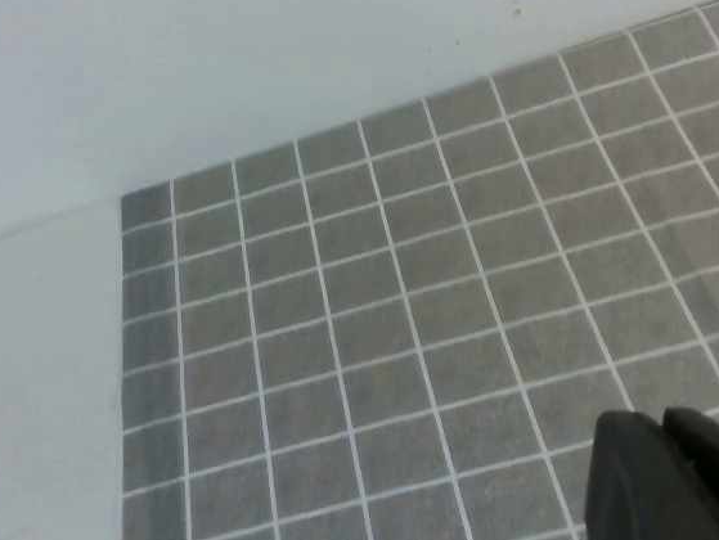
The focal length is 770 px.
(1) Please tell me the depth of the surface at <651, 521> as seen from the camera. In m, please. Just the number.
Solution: 0.081
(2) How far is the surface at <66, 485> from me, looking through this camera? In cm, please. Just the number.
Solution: 48.0
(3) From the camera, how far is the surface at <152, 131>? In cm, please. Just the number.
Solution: 58.3
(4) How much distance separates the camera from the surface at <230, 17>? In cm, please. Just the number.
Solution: 52.1
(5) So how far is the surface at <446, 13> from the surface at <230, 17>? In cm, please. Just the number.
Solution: 15.2
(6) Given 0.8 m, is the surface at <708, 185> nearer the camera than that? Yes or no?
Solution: Yes.
